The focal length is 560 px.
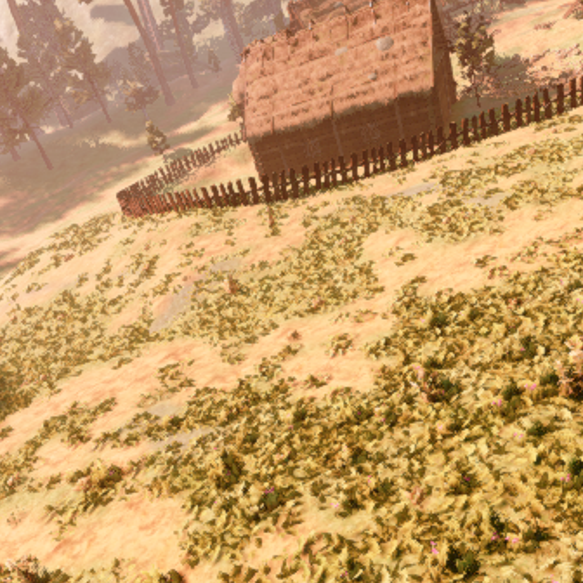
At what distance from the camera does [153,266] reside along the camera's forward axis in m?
24.6

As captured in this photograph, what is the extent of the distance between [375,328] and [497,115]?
2401cm

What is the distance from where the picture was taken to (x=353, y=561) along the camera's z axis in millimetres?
7606

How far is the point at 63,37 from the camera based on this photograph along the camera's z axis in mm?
67594

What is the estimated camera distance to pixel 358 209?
24764 millimetres

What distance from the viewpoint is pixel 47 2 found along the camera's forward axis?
8215 centimetres

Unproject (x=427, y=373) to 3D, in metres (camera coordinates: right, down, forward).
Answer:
(3.01, 1.91, 12.43)

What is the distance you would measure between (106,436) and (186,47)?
76999 mm

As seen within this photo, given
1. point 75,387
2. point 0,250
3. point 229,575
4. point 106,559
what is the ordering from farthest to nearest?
point 0,250
point 75,387
point 106,559
point 229,575

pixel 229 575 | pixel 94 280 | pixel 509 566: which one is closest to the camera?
pixel 509 566

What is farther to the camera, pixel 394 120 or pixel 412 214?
pixel 394 120

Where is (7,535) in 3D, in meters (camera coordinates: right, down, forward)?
(-6.73, 5.76, 12.09)

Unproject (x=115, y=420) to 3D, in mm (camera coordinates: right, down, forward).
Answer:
(-5225, 3857, 15754)

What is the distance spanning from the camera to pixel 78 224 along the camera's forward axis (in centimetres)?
3709

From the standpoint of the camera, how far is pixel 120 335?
21.5 meters

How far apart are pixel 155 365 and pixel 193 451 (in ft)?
21.4

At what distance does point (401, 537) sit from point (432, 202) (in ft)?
55.8

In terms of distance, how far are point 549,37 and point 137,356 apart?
42750mm

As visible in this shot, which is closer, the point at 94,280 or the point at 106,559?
the point at 106,559

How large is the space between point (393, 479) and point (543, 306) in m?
6.46

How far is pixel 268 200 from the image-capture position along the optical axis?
27.7m

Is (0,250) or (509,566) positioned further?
(0,250)

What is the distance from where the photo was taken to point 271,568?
835 cm
